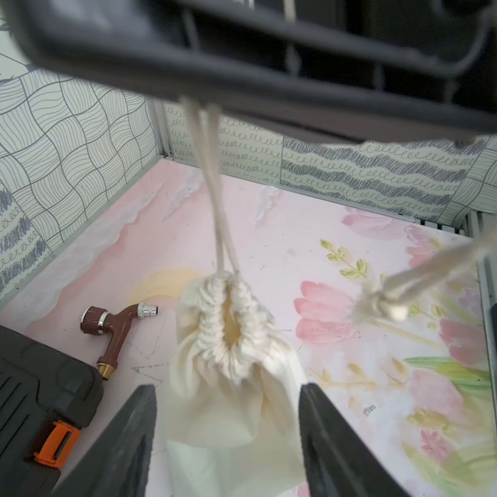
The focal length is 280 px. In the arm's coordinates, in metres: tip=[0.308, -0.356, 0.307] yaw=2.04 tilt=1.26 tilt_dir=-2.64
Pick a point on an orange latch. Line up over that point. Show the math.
Orange latch: at (62, 439)
Going straight down, the gripper lands at: (256, 496)
Gap right in the picture ≈ -0.205 m
Gap up in the picture ≈ 0.041 m
Picture right, in the arm's axes = (cos(yaw), sin(yaw)) = (cos(2.04), sin(2.04)) = (-0.452, 0.892)
Picture up, in the arm's axes = (-sin(yaw), cos(yaw)) = (-0.892, -0.452)
Move = gap right × picture right + gap up × picture up = -0.205 × (-0.452, 0.892) + 0.041 × (-0.892, -0.452) = (0.056, -0.201) m
Target = tip + move = (0.308, -0.356) + (0.056, -0.201) = (0.364, -0.557) m
Length of the move = √(0.056² + (-0.201)²) = 0.209 m
Lined up before moving (within 0.02 m)? 0.209 ≥ 0.02, so no
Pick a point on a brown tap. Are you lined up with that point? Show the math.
Brown tap: at (98, 322)
Going straight down, the gripper lands at: (256, 496)
Gap right in the picture ≈ -0.218 m
Gap up in the picture ≈ 0.183 m
Picture right, in the arm's axes = (cos(yaw), sin(yaw)) = (cos(2.04), sin(2.04)) = (-0.452, 0.892)
Picture up, in the arm's axes = (-sin(yaw), cos(yaw)) = (-0.892, -0.452)
Move = gap right × picture right + gap up × picture up = -0.218 × (-0.452, 0.892) + 0.183 × (-0.892, -0.452) = (-0.065, -0.277) m
Target = tip + move = (0.308, -0.356) + (-0.065, -0.277) = (0.243, -0.633) m
Length of the move = √((-0.065)² + (-0.277)²) = 0.285 m
Lined up (within 0.02 m)? 0.285 ≥ 0.02, so no
